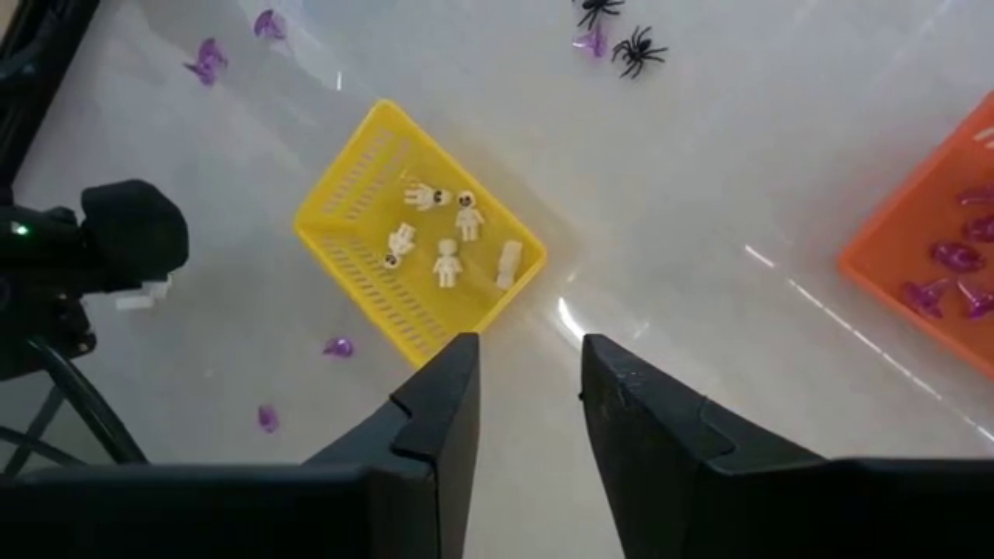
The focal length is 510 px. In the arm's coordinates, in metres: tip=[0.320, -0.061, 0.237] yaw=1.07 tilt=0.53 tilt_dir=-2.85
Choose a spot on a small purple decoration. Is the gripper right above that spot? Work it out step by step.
Small purple decoration: at (954, 255)
Where the gripper would land: (651, 307)
Gap right in the picture: about 0.158 m
Gap up in the picture: about 0.030 m
Picture right, in the arm's axes = (cos(yaw), sin(yaw)) = (cos(1.07), sin(1.07)) = (0.480, 0.877)
Picture up, in the arm's axes = (-sin(yaw), cos(yaw)) = (-0.877, 0.480)
Move = gap right * picture right + gap up * picture up = 0.158 * (0.480, 0.877) + 0.030 * (-0.877, 0.480) = (0.050, 0.153) m
New position = tip + move = (0.320, -0.061) + (0.050, 0.153) = (0.370, 0.092) m
Length of the move = sqrt(0.050^2 + 0.153^2) = 0.161 m
Lined up (within 0.02 m)? 0.161 >= 0.02, so no
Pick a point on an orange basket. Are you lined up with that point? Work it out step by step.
Orange basket: at (886, 261)
Where the gripper would land: (651, 307)
Gap right in the picture: about 0.127 m
Gap up in the picture: about 0.028 m
Picture right, in the arm's axes = (cos(yaw), sin(yaw)) = (cos(1.07), sin(1.07)) = (0.480, 0.877)
Picture up, in the arm's axes = (-sin(yaw), cos(yaw)) = (-0.877, 0.480)
Move = gap right * picture right + gap up * picture up = 0.127 * (0.480, 0.877) + 0.028 * (-0.877, 0.480) = (0.036, 0.125) m
New position = tip + move = (0.320, -0.061) + (0.036, 0.125) = (0.356, 0.064) m
Length of the move = sqrt(0.036^2 + 0.125^2) = 0.130 m
Lined up (within 0.02 m)? 0.130 >= 0.02, so no
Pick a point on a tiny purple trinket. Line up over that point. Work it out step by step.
Tiny purple trinket: at (339, 347)
Where the gripper would land: (651, 307)
Gap right in the picture: about -0.239 m
Gap up in the picture: about -0.036 m
Picture right, in the arm's axes = (cos(yaw), sin(yaw)) = (cos(1.07), sin(1.07)) = (0.480, 0.877)
Picture up, in the arm's axes = (-sin(yaw), cos(yaw)) = (-0.877, 0.480)
Move = gap right * picture right + gap up * picture up = -0.239 * (0.480, 0.877) + (-0.036) * (-0.877, 0.480) = (-0.083, -0.227) m
New position = tip + move = (0.320, -0.061) + (-0.083, -0.227) = (0.237, -0.288) m
Length of the move = sqrt((-0.083)^2 + (-0.227)^2) = 0.242 m
Lined up before the move (within 0.02 m)? 0.242 >= 0.02, so no
